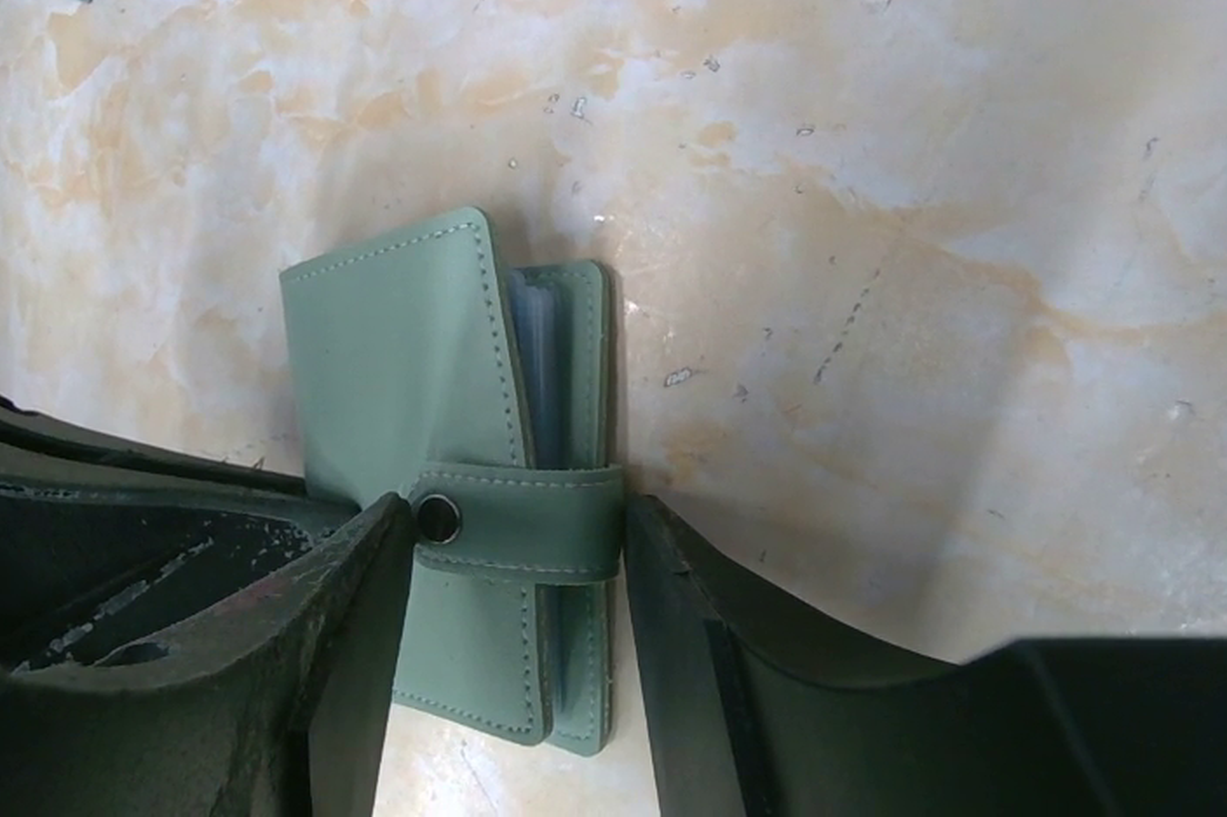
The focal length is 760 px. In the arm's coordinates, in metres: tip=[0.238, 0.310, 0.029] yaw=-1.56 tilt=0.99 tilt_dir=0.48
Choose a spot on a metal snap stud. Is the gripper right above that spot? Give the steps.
Metal snap stud: pixel (440, 519)
Where the gripper would land: (521, 507)
Error right in the image ≈ -0.013 m
Error up in the image ≈ -0.003 m
Image right, in the arm's axes = (cos(yaw), sin(yaw)) = (cos(-1.56), sin(-1.56)) = (0.011, -1.000)
Image up, in the arm's axes = (-sin(yaw), cos(yaw)) = (1.000, 0.011)
Move = error right * image right + error up * image up = -0.013 * (0.011, -1.000) + (-0.003) * (1.000, 0.011) = (-0.003, 0.013) m
Target = tip + move = (0.238, 0.310) + (-0.003, 0.013) = (0.235, 0.323) m
Distance to move = sqrt((-0.003)^2 + 0.013^2) = 0.013 m
Lined up (within 0.02 m)? 0.013 < 0.02, so yes
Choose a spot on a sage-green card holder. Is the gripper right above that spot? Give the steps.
Sage-green card holder: pixel (403, 359)
Where the gripper would land: (521, 507)
Error right in the image ≈ -0.028 m
Error up in the image ≈ 0.029 m
Image right, in the arm's axes = (cos(yaw), sin(yaw)) = (cos(-1.56), sin(-1.56)) = (0.011, -1.000)
Image up, in the arm's axes = (-sin(yaw), cos(yaw)) = (1.000, 0.011)
Move = error right * image right + error up * image up = -0.028 * (0.011, -1.000) + 0.029 * (1.000, 0.011) = (0.029, 0.028) m
Target = tip + move = (0.238, 0.310) + (0.029, 0.028) = (0.267, 0.338) m
Distance to move = sqrt(0.029^2 + 0.028^2) = 0.040 m
Lined up (within 0.02 m)? 0.040 >= 0.02, so no
